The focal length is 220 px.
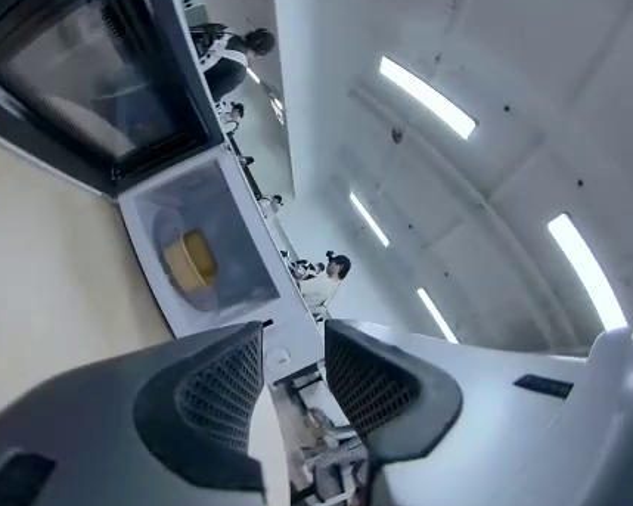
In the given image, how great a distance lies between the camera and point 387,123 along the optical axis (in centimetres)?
296.7

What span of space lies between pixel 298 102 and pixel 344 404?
12.334 feet

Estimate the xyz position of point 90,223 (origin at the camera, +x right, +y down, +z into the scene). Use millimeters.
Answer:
(-344, -31, 242)

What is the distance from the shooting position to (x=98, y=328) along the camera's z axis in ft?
0.667

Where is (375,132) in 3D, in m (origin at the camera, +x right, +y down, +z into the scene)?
(1.041, -2.006, 3.366)

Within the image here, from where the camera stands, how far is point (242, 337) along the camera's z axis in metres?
0.091

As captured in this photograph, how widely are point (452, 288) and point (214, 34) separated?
4728 millimetres

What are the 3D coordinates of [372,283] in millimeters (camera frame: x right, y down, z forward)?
(1266, 714, 5069)

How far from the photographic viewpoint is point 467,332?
13.350ft

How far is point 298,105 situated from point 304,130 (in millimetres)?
573

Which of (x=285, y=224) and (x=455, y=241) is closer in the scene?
(x=455, y=241)

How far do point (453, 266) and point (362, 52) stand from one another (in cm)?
374.6

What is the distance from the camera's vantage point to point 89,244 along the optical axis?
23.0 cm

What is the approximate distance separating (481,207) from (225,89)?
10.344 feet

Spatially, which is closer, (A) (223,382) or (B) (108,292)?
(A) (223,382)

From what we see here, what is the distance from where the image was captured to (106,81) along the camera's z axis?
12.9 cm

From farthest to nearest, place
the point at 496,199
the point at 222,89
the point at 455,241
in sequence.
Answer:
1. the point at 455,241
2. the point at 496,199
3. the point at 222,89

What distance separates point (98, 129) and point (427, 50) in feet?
10.479

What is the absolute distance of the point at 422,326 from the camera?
16.224 feet

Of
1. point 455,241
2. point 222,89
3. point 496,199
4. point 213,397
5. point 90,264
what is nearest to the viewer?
point 213,397

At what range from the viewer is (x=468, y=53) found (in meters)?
1.557

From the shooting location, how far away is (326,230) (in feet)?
16.902
